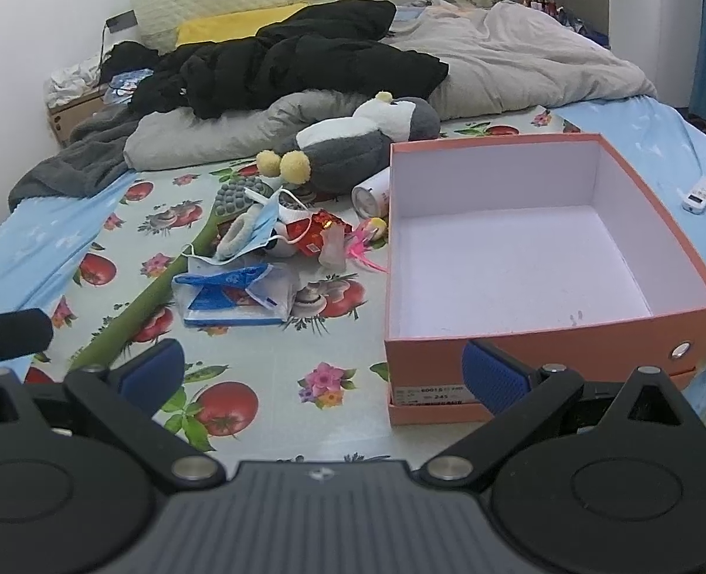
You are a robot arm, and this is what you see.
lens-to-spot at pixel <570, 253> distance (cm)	51.9
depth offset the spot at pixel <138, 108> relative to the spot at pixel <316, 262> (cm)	48.5
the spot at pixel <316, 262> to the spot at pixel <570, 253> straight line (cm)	34.2
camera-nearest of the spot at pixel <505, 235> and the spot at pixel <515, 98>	spot at pixel <505, 235>
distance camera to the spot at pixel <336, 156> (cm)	61.6
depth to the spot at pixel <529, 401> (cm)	7.7
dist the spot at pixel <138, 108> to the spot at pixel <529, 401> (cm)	130.5
